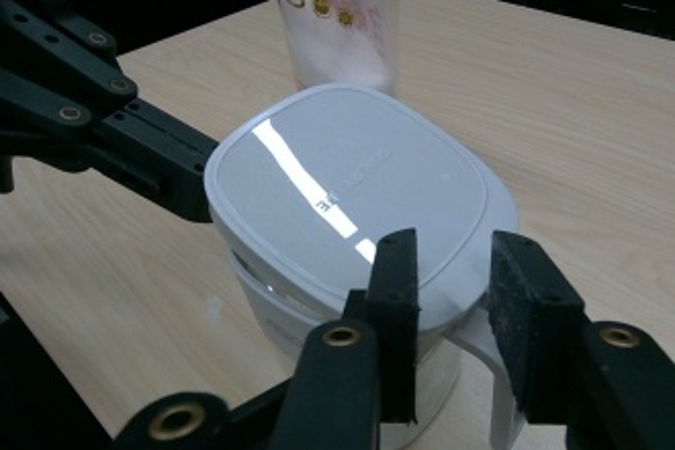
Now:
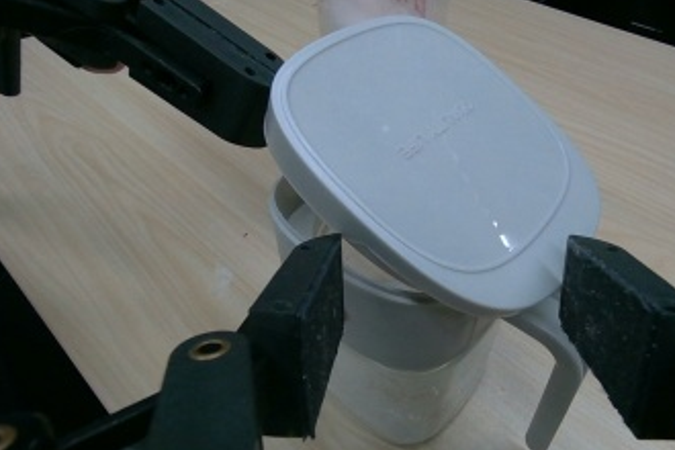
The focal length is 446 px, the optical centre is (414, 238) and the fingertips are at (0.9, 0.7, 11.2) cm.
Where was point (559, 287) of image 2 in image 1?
[483, 295]
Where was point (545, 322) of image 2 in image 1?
[475, 337]
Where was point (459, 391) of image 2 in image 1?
[426, 401]
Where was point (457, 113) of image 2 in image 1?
[374, 162]
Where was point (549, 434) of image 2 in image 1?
[507, 435]
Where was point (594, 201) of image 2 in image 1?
[512, 215]
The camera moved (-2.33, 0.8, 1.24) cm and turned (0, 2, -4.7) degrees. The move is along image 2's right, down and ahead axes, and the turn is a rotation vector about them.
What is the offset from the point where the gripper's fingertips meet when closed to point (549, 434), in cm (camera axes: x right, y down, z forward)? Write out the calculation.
Match in image 1: (507, 435)
Lens distortion: small
Without the rotation = (507, 435) rotated by (0, -2, 4.7) degrees = (475, 440)
Parallax in x = 475 − 549 = -74 px
Pixels from centre = 475 − 414 = 61 px
Depth = (focal length × move right − pixels from centre × move ahead) / parallax = (446 × (-2.33) − 61 × 1.24) / (-74) = (-1039.18 − 75.64) / (-74) = -1114.82 / (-74) = 15.1 cm
Right of the camera = (x − centre x) × depth / focal length = (549 − 414) × 15.1 / 446 = 4.6 cm
Down from the camera = (y − centre y) × depth / focal length = (434 − 238) × 15.1 / 446 = 6.6 cm
Offset = (right, down, depth) − fingertips = (4.6, 6.6, 15.1) − (0.9, 0.7, 11.2) = (3.7, 5.9, 3.9) cm
Between the fingers? no
